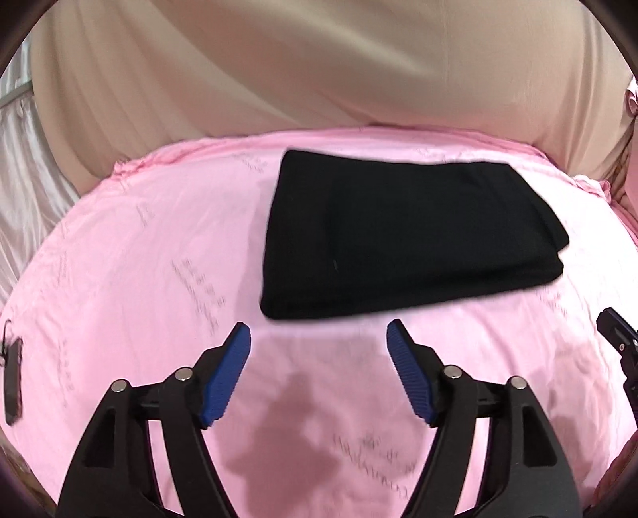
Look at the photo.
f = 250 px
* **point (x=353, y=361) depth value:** 15.8 centimeters
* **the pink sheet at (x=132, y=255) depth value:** 25.4 centimeters
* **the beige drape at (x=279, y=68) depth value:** 29.1 centimeters
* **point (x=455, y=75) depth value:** 25.0 centimeters
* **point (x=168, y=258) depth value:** 24.3 centimeters
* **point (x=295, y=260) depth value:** 18.0 centimeters
